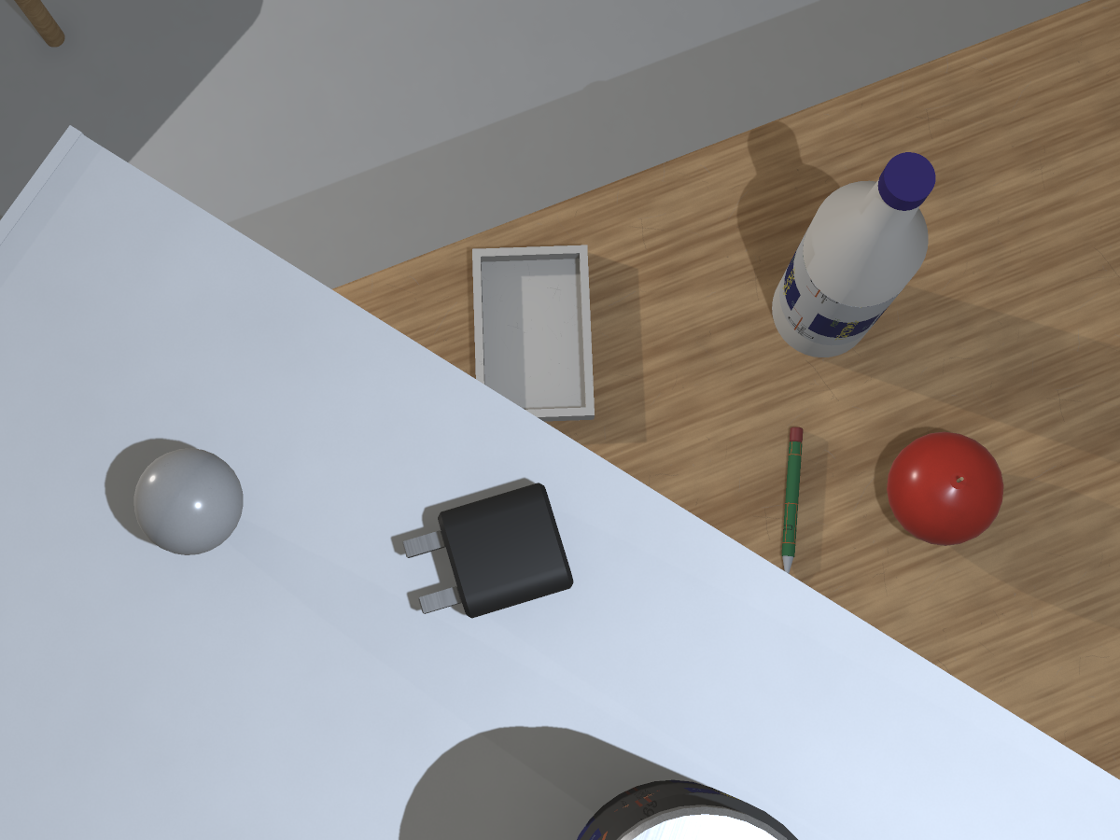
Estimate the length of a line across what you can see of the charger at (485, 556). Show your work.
Actual size ≈ 4.1 cm
Opposite edges: (469, 503), (501, 608)
Size in pixels = √((501 − 469)² + (608 − 503)²) = 110 px
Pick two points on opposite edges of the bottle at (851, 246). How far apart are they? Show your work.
Actual size ≈ 7.3 cm
Opposite edges: (814, 217), (903, 288)
Size in pixels = √((903 − 814)² + (288 − 217)²) = 114 px
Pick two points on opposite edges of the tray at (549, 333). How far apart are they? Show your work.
Actual size ≈ 8.6 cm
Opposite edges: (475, 336), (590, 332)
Size in pixels = √((590 − 475)² + (336 − 332)²) = 115 px
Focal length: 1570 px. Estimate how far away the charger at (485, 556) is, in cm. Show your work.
Distance = focal length × actual size ÷ size in pixels = 1570 × 4.1 ÷ 110 = 58.5 cm
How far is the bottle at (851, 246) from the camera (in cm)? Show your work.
Distance = focal length × actual size ÷ size in pixels = 1570 × 7.3 ÷ 114 = 100.5 cm
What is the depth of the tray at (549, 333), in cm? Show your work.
Distance = focal length × actual size ÷ size in pixels = 1570 × 8.6 ÷ 115 = 117.4 cm
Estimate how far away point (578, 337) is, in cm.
119.8
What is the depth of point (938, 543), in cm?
113.4
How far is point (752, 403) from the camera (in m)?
1.193
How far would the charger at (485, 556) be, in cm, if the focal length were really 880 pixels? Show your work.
Distance = focal length × actual size ÷ size in pixels = 880 × 4.1 ÷ 110 = 32.8 cm
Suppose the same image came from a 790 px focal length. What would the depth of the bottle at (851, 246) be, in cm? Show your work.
Distance = focal length × actual size ÷ size in pixels = 790 × 7.3 ÷ 114 = 50.6 cm
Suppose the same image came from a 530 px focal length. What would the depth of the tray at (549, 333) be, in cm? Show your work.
Distance = focal length × actual size ÷ size in pixels = 530 × 8.6 ÷ 115 = 39.6 cm
